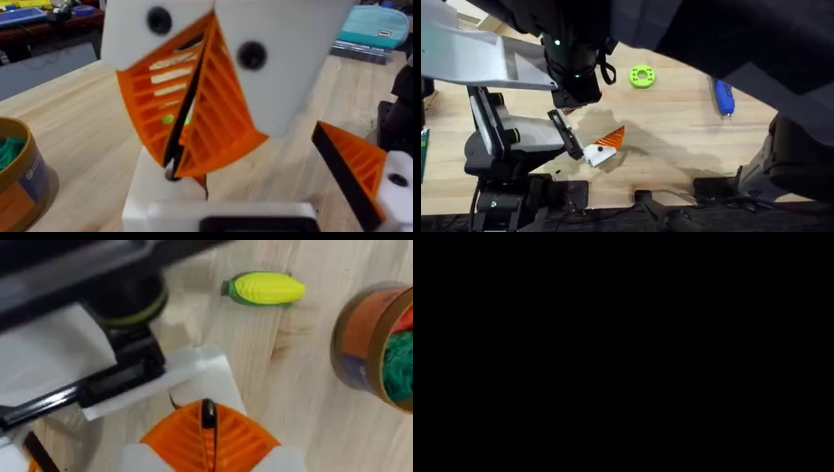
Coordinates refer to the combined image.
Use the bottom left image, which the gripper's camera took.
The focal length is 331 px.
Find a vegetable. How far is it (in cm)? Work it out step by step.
Location: (266, 288)
Edge pixels: (221, 288), (305, 288)
Size in the image = 305 - 221 = 84 px
Real size ≈ 8.9 cm
Distance from the camera = focal length · real size / size in the image = 331 · 8.9 / 84 = 35.1 cm
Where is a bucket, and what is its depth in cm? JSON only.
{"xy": [354, 339], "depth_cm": 36.5}
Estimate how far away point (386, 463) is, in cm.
50.5
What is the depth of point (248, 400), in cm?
41.7
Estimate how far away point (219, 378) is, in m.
0.20
